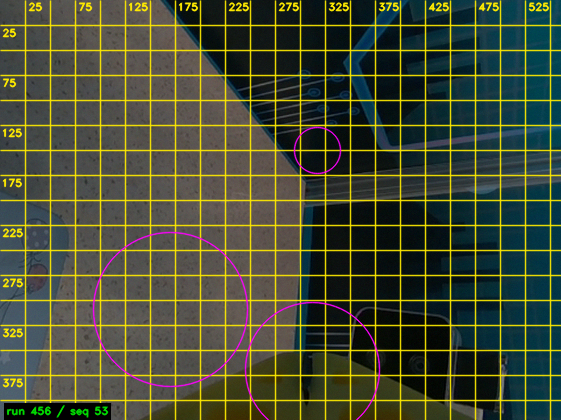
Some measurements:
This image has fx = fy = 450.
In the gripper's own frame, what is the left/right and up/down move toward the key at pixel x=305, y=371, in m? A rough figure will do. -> 0.00 to the left, 0.01 up
